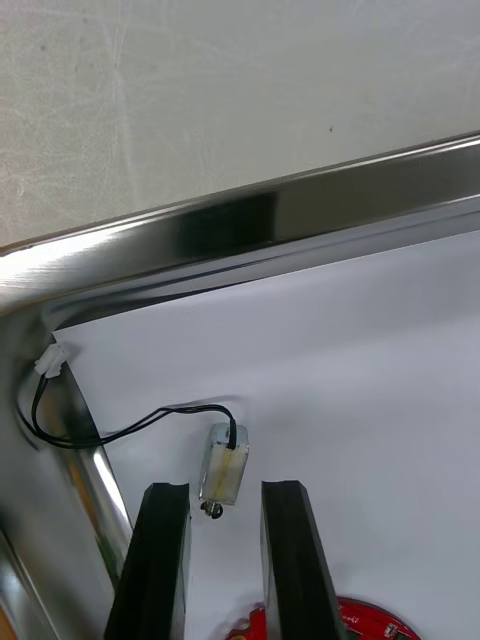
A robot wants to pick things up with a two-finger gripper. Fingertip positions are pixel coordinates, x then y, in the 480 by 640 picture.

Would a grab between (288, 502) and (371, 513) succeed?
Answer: No

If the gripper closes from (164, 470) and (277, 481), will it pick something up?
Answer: Yes

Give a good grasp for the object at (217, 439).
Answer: [[166, 454], [276, 474]]

